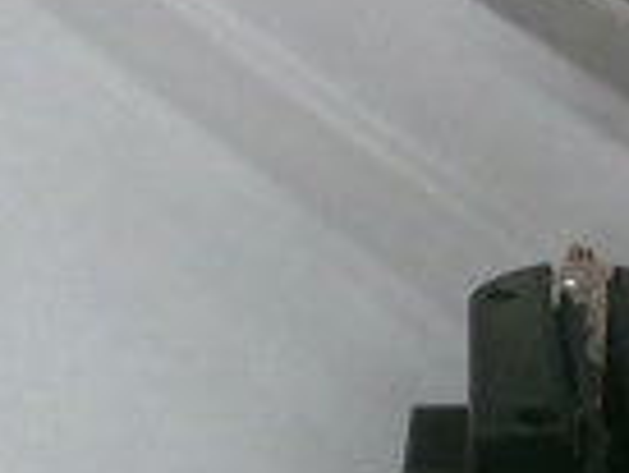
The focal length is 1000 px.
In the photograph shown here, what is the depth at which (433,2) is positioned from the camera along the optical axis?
144 millimetres

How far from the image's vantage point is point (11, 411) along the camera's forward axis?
0.403ft

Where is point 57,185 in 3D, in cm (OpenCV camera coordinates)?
(-3.2, -0.6, 13.7)

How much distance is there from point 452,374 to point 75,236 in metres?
0.05

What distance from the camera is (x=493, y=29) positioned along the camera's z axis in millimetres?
141

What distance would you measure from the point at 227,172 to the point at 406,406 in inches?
1.58

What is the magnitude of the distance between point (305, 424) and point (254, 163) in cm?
3.7

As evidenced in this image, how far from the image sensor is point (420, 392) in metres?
0.12

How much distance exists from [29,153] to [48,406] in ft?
0.12

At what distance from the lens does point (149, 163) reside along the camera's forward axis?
137mm

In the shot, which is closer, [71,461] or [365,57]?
[71,461]

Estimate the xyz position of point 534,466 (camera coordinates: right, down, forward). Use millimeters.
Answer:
(16, 17, 71)

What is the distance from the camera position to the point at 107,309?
0.13 metres

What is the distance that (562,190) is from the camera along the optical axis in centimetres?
12.7

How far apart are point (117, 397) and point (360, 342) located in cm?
2.9

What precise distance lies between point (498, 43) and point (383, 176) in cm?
2.7

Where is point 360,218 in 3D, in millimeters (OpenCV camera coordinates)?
(6, -2, 129)

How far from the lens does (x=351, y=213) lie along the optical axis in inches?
5.10

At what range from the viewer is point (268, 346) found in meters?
0.12

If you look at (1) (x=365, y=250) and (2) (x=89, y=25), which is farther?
(2) (x=89, y=25)
